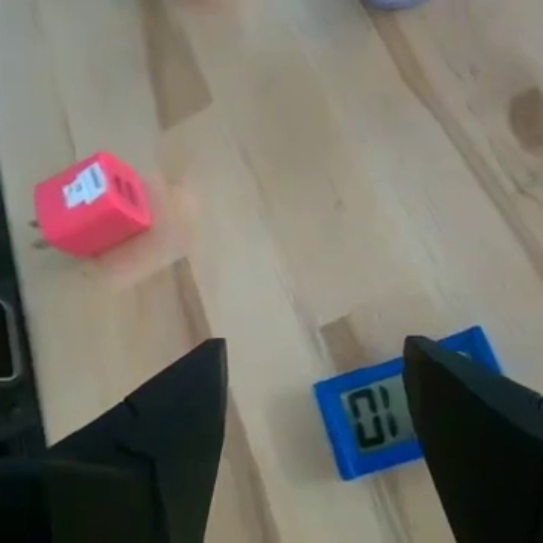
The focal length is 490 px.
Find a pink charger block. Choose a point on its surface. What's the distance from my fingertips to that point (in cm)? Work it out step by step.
Where the fingertips would meet: at (326, 352), depth ≈ 10.9 cm
Pink charger block: at (92, 210), depth ≈ 21.2 cm
Ahead = object depth - fingertip depth = 21.2 - 10.9 = 10.3 cm
Right of the fingertips ≈ -9.2 cm
Down from the fingertips ≈ -4.4 cm
Straight-line distance = sqrt(ahead^2 + right^2 + down^2) = sqrt(10.3^2 + (-9.2)^2 + (-4.4)^2) = 14.5 cm
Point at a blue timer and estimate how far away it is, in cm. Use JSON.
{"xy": [361, 397], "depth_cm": 17.3}
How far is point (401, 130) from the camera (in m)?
0.209
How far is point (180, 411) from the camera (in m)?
0.070
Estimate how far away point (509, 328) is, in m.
0.176
